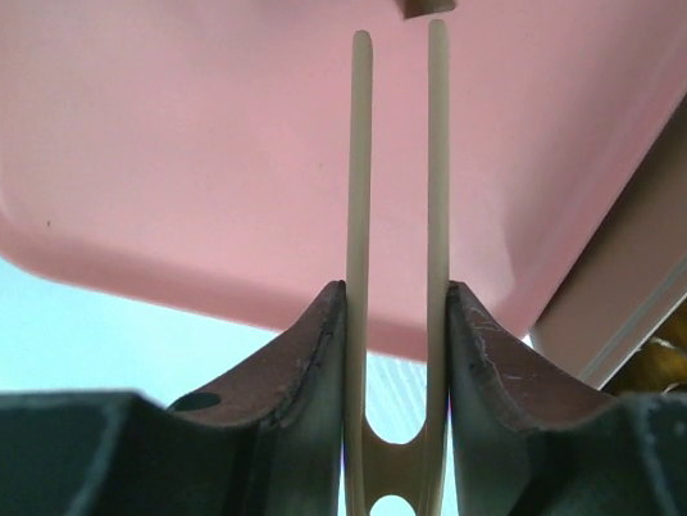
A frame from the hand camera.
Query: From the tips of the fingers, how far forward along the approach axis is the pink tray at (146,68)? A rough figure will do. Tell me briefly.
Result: Approx. 72 millimeters.
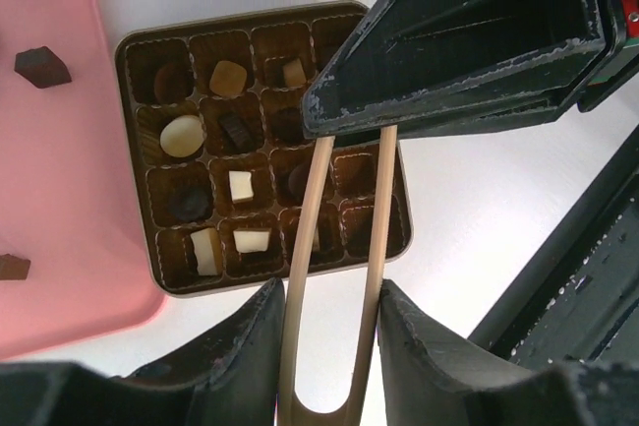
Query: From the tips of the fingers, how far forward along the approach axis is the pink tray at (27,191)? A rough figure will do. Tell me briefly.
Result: Approx. 158 millimeters.
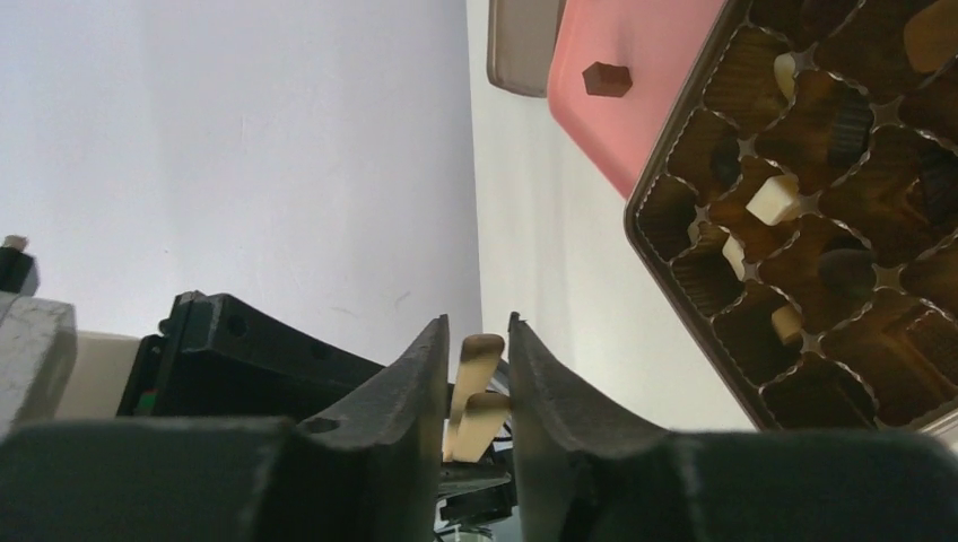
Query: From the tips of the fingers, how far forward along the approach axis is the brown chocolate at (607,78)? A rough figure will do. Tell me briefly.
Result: Approx. 269 millimeters.
